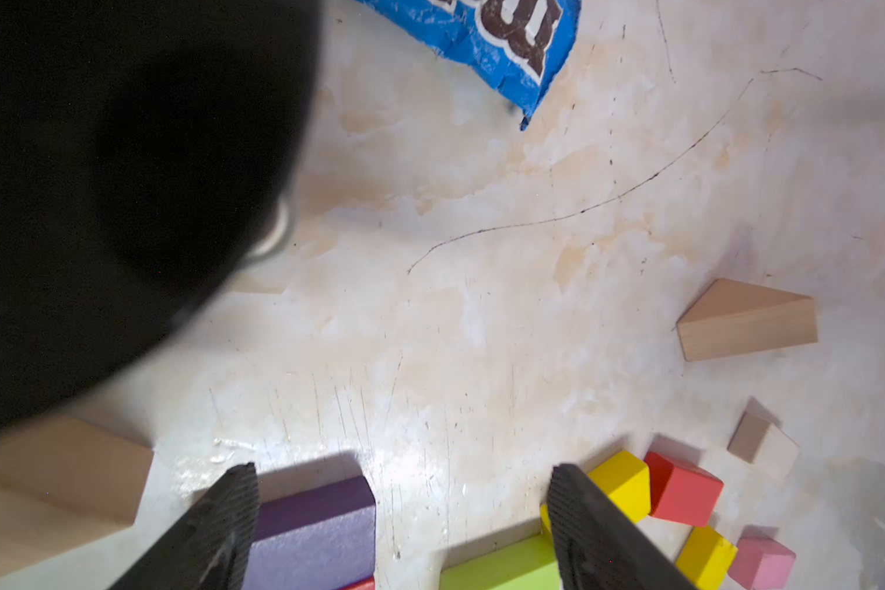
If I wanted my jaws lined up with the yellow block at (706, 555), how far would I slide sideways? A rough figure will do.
8 inches right.
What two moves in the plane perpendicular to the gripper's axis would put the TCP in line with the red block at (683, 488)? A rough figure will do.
To line the gripper up with the red block at (683, 488) in its own frame, it should move 6 inches right and 5 inches down.
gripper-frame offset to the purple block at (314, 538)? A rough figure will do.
Move 1 inch left, 2 inches down and 1 inch forward.
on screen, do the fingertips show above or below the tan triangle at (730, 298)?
The fingertips appear below the tan triangle at (730, 298) in the camera image.
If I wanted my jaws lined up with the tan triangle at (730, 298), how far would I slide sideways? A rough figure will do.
7 inches right.
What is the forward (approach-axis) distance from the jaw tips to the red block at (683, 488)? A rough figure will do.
3 inches.
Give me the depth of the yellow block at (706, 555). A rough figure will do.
10 inches.
